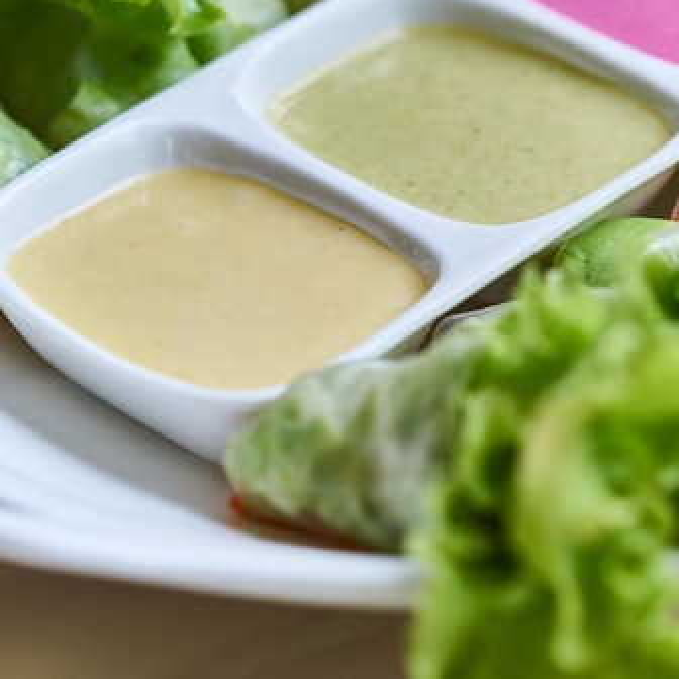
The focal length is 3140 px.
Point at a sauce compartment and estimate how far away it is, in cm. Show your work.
Location: (459, 112)
Edges: (249, 79), (665, 140)
Size in pixels = √((665 - 249)² + (140 - 79)²) = 420 px
Real size ≈ 6.8 cm
Distance from the camera = focal length × real size / size in pixels = 3140 × 6.8 / 420 = 50.8 cm
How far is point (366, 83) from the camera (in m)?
0.518
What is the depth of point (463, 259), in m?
0.474
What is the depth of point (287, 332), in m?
0.463
